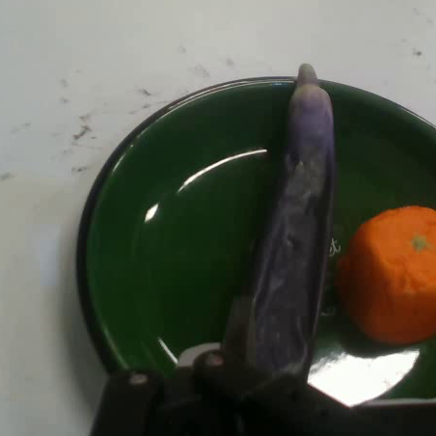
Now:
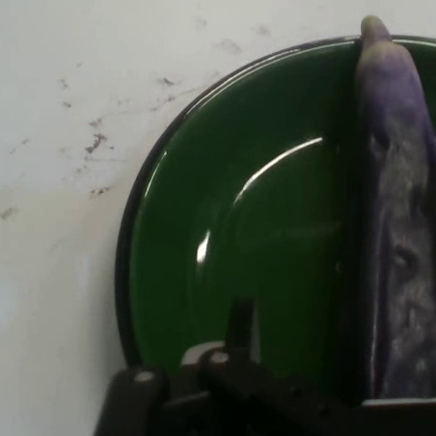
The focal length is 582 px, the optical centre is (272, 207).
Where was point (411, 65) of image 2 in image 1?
[328, 104]
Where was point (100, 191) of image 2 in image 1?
[79, 169]
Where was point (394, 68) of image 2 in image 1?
[314, 106]
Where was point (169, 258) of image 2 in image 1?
[123, 224]
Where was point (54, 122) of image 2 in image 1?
[51, 113]
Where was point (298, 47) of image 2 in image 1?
[248, 80]
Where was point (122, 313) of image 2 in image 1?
[81, 255]
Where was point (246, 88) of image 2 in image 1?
[202, 105]
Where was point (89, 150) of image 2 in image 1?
[75, 137]
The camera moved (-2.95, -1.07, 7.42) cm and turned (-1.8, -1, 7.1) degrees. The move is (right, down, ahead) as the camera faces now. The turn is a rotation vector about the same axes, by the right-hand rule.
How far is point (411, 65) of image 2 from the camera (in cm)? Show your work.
Match in image 1: (328, 104)
Lens distortion: small
With the camera's turn undone = (328, 104) rotated by (1.8, 1, -7.1) degrees = (324, 78)
Parallax in x = 324 - 411 = -87 px
Pixels from centre = 324 - 272 = 52 px
Depth = (focal length * move right - pixels from centre * move ahead) / parallax = (582 * (-2.95) - 52 * 7.42) / (-87) = (-1716.9 - 385.84) / (-87) = -2102.74 / (-87) = 24.2 cm
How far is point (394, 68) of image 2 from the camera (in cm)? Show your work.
Match in image 1: (314, 106)
Lens distortion: small
With the camera's turn undone = (314, 106) rotated by (1.8, 1, -7.1) degrees = (310, 82)
Parallax in x = 310 - 394 = -84 px
Pixels from centre = 310 - 272 = 38 px
Depth = (focal length * move right - pixels from centre * move ahead) / parallax = (582 * (-2.95) - 38 * 7.42) / (-84) = (-1716.9 - 281.96) / (-84) = -1998.86 / (-84) = 23.8 cm
